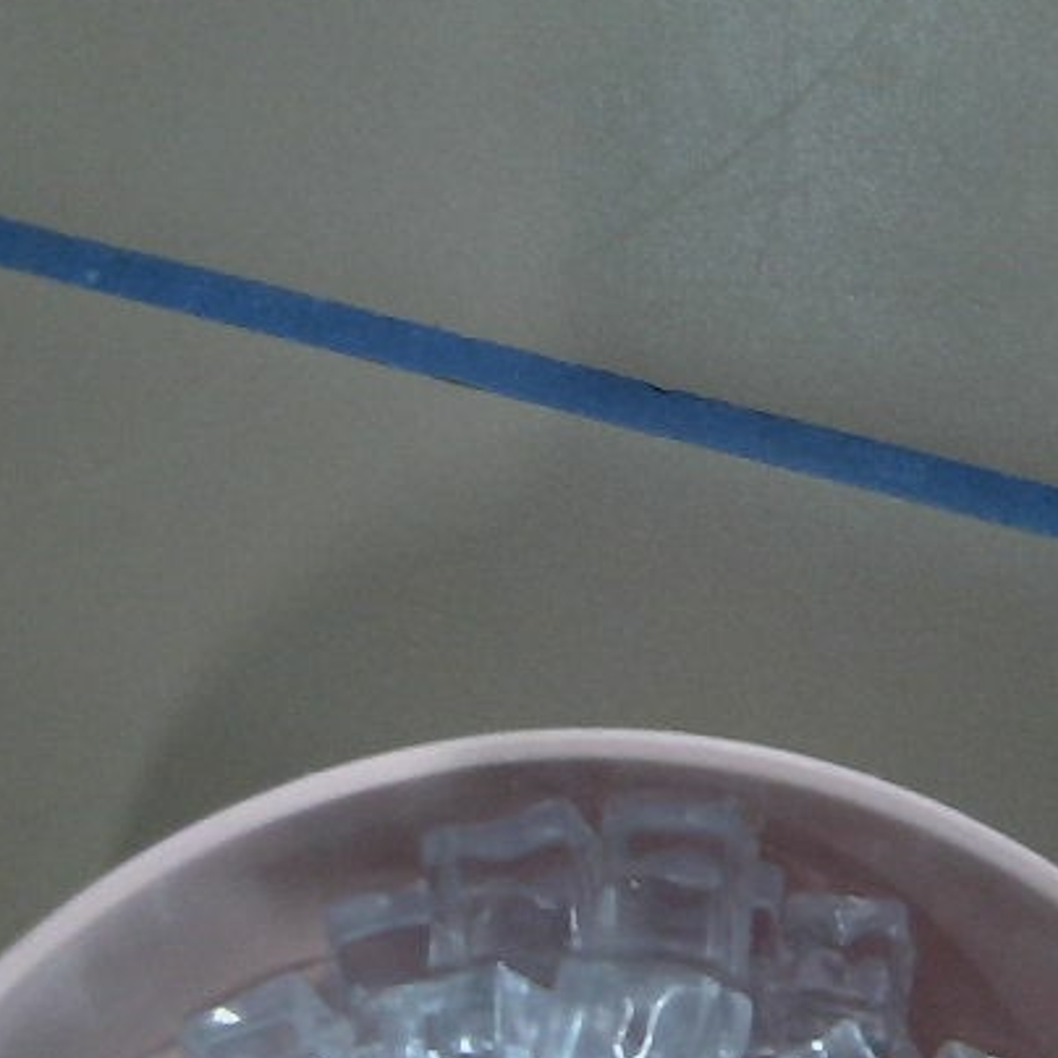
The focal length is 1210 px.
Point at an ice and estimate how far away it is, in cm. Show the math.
Position in the image: (511, 878)
Endpoints: (509, 815), (509, 962)
Size in the image = 962 - 815 = 147 px
Physical size ~ 2.1 cm
Distance = focal length * physical size / size in the image = 1210 * 2.1 / 147 = 17.3 cm
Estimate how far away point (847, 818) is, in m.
0.151
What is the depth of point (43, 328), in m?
0.248
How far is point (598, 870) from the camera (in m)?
0.176
